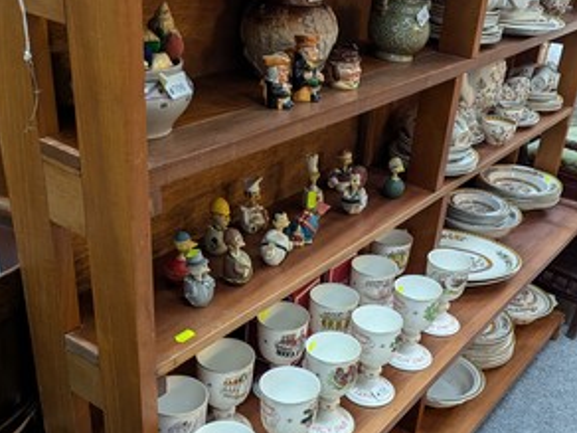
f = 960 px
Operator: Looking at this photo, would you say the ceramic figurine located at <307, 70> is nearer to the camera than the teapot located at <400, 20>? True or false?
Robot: True.
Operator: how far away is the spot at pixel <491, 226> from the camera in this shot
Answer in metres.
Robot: 2.230 m.
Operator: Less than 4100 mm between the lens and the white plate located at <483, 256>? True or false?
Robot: True.
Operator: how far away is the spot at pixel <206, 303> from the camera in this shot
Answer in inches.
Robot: 53.7 in.
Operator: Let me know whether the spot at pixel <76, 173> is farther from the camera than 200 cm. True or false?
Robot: False.
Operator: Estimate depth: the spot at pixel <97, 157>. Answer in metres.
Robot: 1.104 m.
